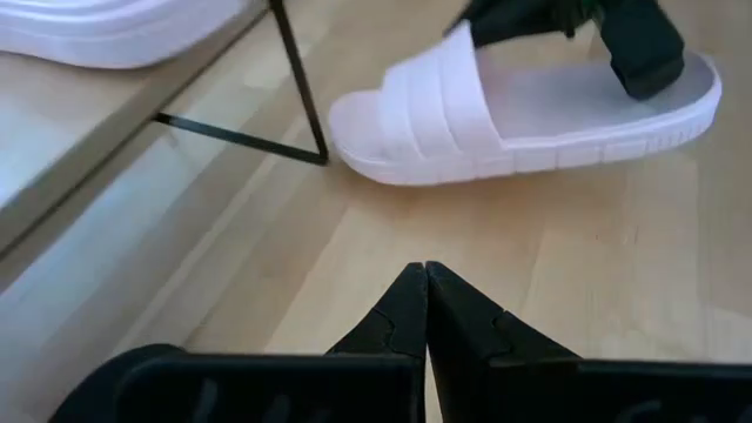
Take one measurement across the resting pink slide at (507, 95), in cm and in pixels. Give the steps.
True size ≈ 24.1 cm
Endpoints: (329, 118), (716, 70)
Size in pixels = √((716 - 329)² + (118 - 70)²) = 390 px
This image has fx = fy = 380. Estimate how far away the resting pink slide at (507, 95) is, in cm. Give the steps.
Distance = focal length · true size / size in pixels = 380 · 24.1 / 390 = 23.5 cm
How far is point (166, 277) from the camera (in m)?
0.270
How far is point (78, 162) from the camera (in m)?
0.140
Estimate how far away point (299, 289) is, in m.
0.258
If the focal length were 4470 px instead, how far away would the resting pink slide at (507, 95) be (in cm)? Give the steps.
Distance = focal length · true size / size in pixels = 4470 · 24.1 / 390 = 276.2 cm
